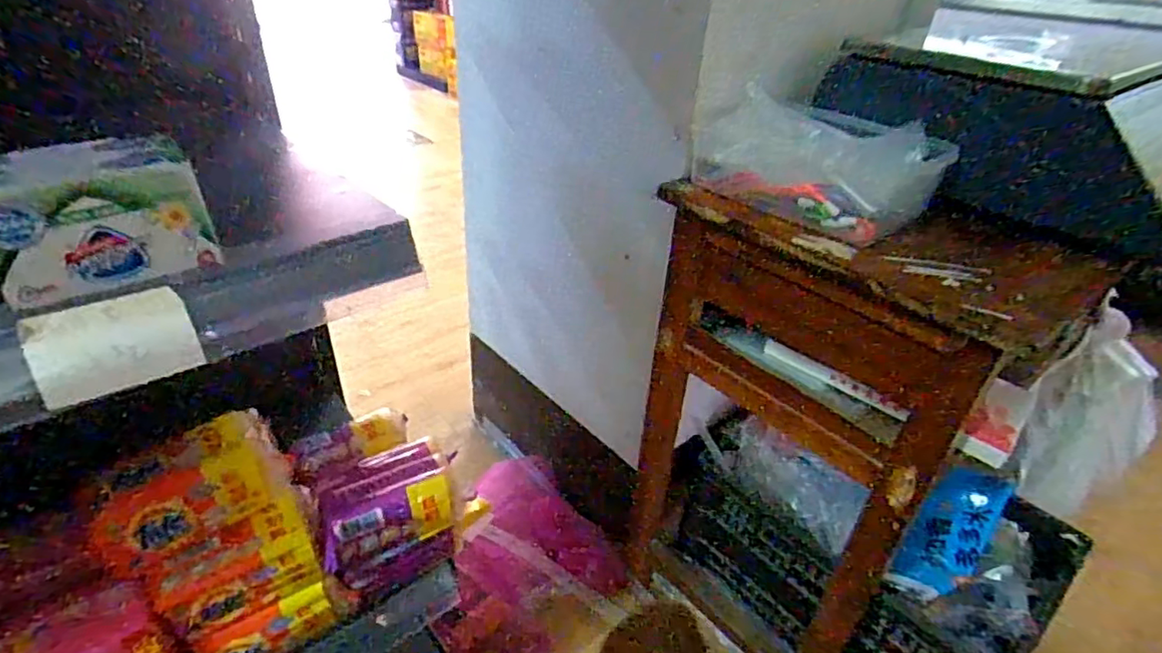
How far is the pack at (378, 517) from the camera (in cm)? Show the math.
Opposite edges: (388, 451), (388, 589)
Physical size ≈ 13.0 cm
Size in pixels = 589 - 451 = 138 px
Focal length ≈ 600 px
Depth = focal length × physical size / size in pixels = 600 × 13.0 / 138 = 56.5 cm
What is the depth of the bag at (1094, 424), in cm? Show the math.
Opposite edges: (1143, 357), (1019, 496)
Physical size ≈ 25.2 cm
Size in pixels = √((1143 - 1019)² + (496 - 357)²) = 186 px
Depth = focal length × physical size / size in pixels = 600 × 25.2 / 186 = 81.3 cm
